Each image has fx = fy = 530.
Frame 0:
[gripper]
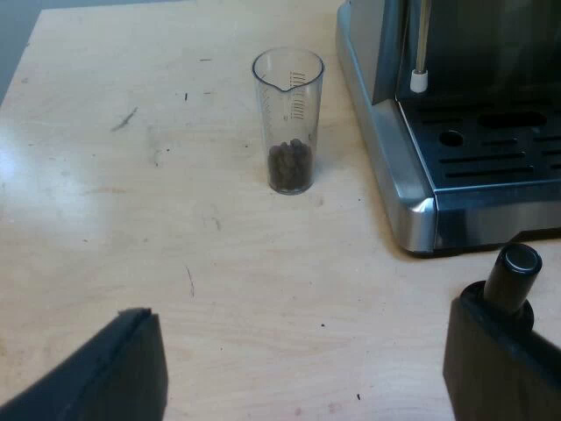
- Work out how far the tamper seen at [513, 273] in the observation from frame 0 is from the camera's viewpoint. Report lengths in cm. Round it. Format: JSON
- {"estimate_cm": 32}
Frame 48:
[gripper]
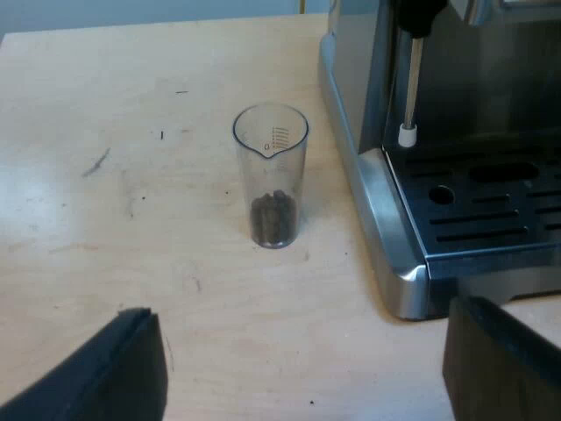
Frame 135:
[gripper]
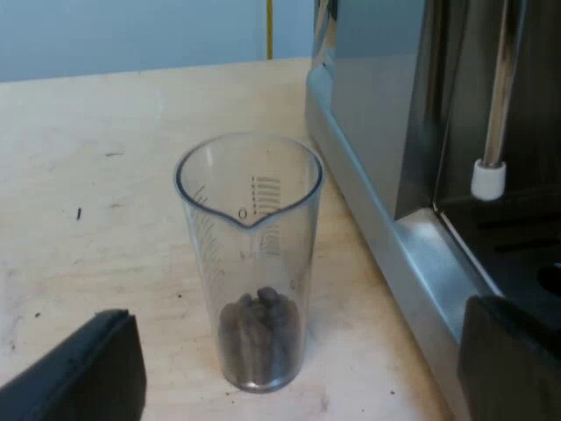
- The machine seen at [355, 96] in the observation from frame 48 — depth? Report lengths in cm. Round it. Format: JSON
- {"estimate_cm": 42}
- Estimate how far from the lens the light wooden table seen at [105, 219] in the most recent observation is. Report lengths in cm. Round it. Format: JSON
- {"estimate_cm": 33}
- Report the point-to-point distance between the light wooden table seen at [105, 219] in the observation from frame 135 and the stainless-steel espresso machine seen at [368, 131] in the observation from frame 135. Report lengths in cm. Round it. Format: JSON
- {"estimate_cm": 17}
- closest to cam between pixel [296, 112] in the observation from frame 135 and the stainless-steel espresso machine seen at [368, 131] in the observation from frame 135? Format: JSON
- {"estimate": "stainless-steel espresso machine seen at [368, 131] in the observation from frame 135"}
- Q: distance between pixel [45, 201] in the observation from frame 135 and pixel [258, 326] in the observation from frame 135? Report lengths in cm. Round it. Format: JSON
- {"estimate_cm": 21}
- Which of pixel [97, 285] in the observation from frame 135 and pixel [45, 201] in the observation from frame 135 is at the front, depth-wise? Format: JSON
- {"estimate": "pixel [97, 285] in the observation from frame 135"}
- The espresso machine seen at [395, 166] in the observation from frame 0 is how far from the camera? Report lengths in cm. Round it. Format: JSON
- {"estimate_cm": 40}
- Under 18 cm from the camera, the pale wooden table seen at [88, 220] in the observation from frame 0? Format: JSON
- {"estimate": false}
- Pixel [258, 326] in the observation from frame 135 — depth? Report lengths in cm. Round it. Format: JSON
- {"estimate_cm": 21}
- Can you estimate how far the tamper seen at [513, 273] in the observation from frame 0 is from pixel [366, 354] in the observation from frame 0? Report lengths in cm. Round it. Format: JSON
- {"estimate_cm": 11}
